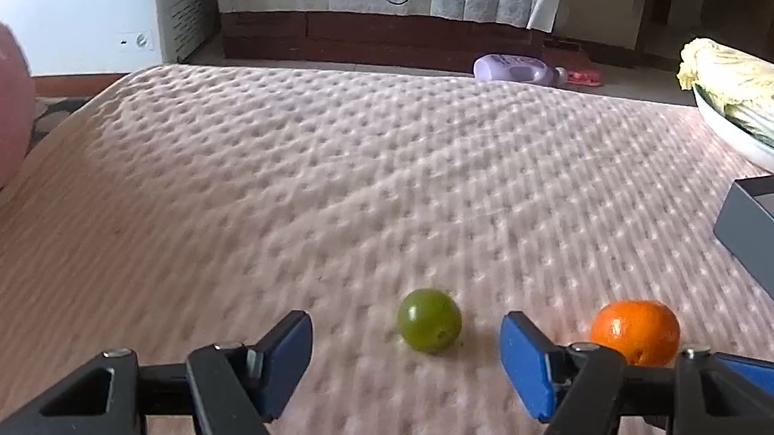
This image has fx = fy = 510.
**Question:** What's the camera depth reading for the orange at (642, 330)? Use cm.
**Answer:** The picture puts the orange at (642, 330) at a depth of 18.7 centimetres.

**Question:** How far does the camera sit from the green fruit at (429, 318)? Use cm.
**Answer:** In camera coordinates, the green fruit at (429, 318) has a depth of 20.3 centimetres.

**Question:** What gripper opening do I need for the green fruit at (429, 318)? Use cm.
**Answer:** The real width of the green fruit at (429, 318) is roughly 2.7 centimetres.

